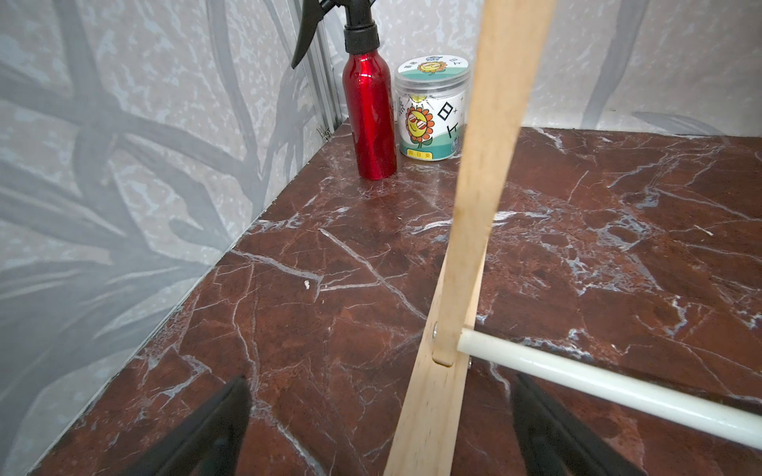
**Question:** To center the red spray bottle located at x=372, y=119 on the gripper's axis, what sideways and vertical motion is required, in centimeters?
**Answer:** 0.7 cm to the left; 6.5 cm up

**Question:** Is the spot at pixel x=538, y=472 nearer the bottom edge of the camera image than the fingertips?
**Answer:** yes

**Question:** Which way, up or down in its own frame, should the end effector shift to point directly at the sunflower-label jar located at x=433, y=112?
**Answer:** up

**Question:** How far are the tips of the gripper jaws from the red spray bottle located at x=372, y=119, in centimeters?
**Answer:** 23.7 cm

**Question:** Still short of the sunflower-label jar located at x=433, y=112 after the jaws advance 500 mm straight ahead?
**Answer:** no

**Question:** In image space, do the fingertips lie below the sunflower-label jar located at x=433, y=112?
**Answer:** yes

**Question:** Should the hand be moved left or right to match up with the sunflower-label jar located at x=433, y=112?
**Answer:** right

